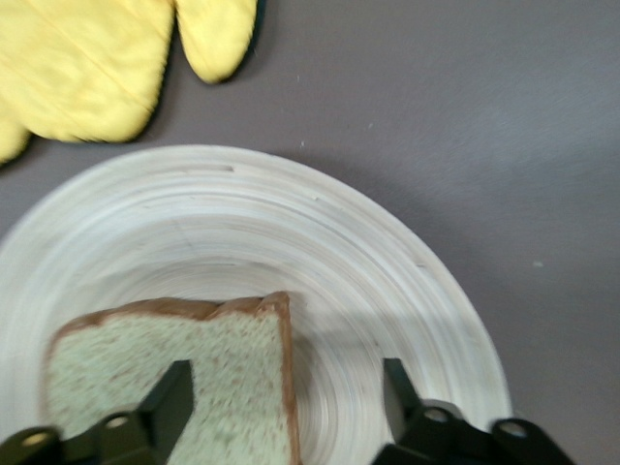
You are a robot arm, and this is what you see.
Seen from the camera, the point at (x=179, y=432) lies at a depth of 13.7 cm.
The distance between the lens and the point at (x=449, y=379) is 20.4 cm.
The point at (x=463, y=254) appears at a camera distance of 20.6 cm.
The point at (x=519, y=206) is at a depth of 19.9 cm.
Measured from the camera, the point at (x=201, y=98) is 21.7 cm away.
